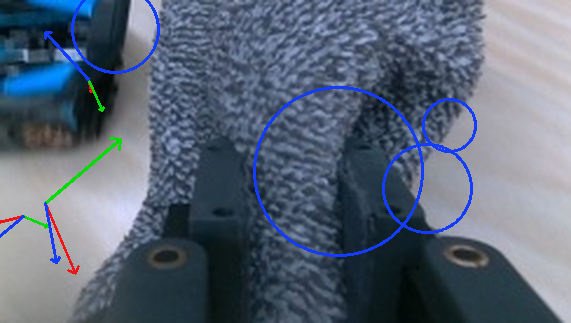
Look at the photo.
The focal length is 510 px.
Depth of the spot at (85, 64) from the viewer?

156 mm

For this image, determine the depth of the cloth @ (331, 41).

92 mm

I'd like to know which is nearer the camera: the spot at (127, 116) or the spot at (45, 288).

the spot at (45, 288)

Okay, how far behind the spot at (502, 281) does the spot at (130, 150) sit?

107 mm

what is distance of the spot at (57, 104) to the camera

153 mm

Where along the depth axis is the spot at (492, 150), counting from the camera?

170 mm

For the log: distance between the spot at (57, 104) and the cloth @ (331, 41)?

101 mm

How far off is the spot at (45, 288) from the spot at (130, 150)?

53 mm

